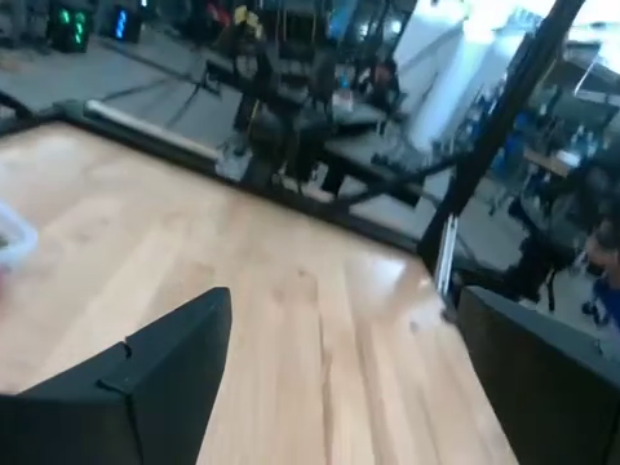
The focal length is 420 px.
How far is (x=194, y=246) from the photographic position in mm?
533

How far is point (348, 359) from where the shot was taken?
1.486 feet

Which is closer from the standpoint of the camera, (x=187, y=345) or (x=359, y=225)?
(x=187, y=345)

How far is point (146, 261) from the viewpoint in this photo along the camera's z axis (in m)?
0.47

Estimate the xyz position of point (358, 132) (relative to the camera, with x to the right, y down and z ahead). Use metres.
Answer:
(0.155, -0.320, 1.341)

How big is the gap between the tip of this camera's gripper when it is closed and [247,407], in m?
0.28

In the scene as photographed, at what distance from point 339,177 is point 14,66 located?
3.21m

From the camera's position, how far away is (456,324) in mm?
622

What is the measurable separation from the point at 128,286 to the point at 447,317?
452mm

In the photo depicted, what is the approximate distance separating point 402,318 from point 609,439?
531 mm

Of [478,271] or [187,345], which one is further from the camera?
[478,271]

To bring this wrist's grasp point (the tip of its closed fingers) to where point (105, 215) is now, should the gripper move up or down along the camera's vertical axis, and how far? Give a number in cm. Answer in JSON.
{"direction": "up", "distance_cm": 4.2}

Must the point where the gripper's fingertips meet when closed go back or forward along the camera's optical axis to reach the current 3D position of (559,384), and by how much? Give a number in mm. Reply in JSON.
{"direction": "back", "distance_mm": 39}

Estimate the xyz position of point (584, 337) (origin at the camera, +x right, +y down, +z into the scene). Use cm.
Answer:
(5.0, 1.9, 7.5)

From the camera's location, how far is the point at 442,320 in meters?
0.61

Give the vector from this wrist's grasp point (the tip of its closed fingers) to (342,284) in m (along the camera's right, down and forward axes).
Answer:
(0.036, 0.054, 0.484)

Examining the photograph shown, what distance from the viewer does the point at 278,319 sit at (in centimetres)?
46.8

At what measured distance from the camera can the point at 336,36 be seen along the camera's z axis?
624 millimetres

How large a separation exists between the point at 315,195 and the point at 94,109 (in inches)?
17.70

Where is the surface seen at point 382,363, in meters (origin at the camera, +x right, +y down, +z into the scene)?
(0.083, 0.149, 0.472)

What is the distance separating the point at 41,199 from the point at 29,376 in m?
0.27

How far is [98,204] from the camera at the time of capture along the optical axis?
1.748ft

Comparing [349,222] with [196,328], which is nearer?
[196,328]

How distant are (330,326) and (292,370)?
10.0cm

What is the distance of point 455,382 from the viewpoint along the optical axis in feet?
1.61

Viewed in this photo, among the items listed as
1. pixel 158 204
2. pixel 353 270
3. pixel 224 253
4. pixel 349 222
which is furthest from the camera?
pixel 349 222

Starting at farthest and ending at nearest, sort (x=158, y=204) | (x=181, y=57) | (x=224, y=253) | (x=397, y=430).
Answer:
(x=181, y=57) > (x=158, y=204) > (x=224, y=253) > (x=397, y=430)
